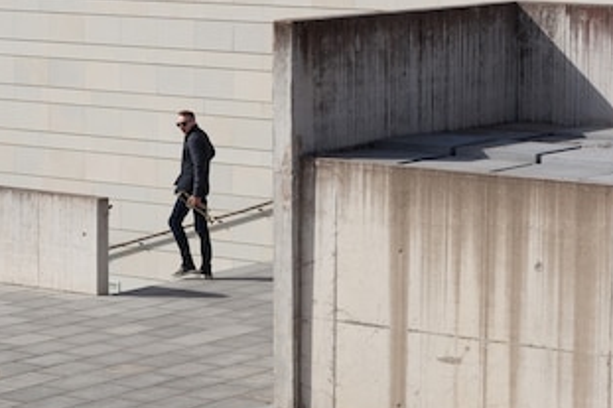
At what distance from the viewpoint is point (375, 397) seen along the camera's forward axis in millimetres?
17718

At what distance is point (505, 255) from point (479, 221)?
0.31 meters

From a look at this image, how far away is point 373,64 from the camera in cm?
1871

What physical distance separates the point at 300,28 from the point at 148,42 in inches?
392

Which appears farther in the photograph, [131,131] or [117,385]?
[131,131]

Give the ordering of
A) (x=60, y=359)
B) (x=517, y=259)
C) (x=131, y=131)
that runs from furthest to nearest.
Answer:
(x=131, y=131)
(x=60, y=359)
(x=517, y=259)

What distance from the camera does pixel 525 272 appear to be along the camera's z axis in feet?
55.4

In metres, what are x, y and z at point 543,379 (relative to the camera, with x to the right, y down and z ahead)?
(1.71, 1.27, 16.90)

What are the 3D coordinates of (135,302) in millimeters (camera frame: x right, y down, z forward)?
(-1668, 960, 22598)

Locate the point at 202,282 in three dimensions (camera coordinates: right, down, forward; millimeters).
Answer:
(-1077, 813, 23974)

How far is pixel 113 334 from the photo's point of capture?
21013mm

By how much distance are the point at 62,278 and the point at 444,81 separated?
16.5 feet

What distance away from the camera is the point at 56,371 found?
19461mm

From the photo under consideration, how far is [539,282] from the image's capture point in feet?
55.3

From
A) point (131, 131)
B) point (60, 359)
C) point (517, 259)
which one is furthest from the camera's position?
point (131, 131)

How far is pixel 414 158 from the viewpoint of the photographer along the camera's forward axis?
18.2m

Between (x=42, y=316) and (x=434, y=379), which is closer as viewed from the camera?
(x=434, y=379)

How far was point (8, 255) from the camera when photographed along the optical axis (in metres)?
23.3

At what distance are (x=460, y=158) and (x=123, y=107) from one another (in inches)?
388

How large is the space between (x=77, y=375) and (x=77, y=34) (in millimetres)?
9508

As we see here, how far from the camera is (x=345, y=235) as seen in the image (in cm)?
1773

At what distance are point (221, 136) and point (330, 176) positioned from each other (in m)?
9.03
